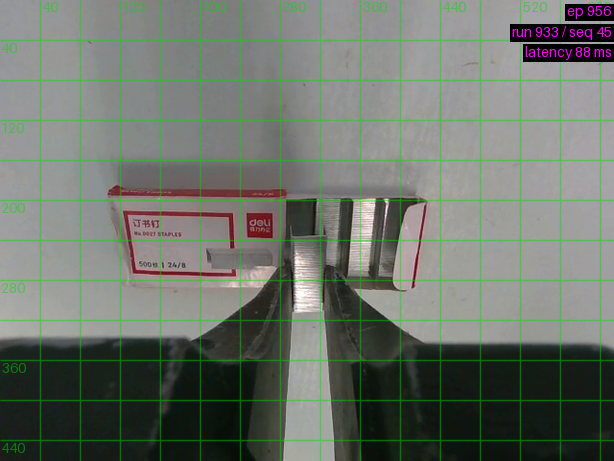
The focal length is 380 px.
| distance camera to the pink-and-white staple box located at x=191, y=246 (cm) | 14.5 |
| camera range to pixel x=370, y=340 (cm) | 7.8 |
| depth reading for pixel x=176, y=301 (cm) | 16.5 |
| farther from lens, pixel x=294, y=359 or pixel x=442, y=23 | pixel x=294, y=359 |
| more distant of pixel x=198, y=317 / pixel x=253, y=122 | pixel x=198, y=317 |
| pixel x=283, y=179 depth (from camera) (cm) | 14.7 |
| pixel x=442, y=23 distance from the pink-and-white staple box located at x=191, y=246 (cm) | 12.2 |
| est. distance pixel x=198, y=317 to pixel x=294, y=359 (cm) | 4.9 |
